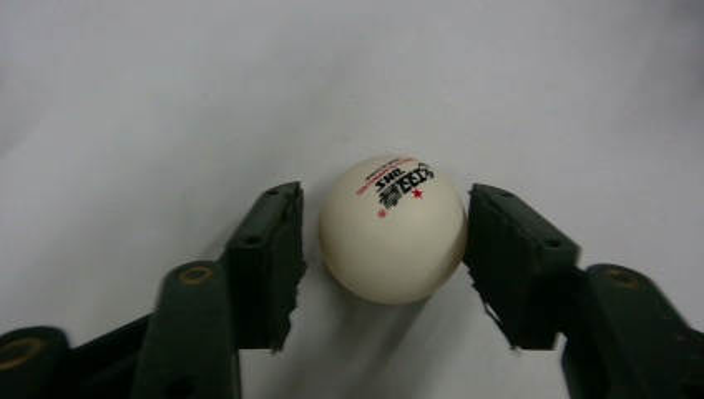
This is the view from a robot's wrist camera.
Operator: So how far away from us is the white ping-pong ball at column 392, row 228 in this picture in centimetres? No need to be exact.
Robot: 8 cm
Operator: How wide is the white ping-pong ball at column 392, row 228 from the gripper's point of view in centimetres? No need to be exact.
Robot: 3 cm
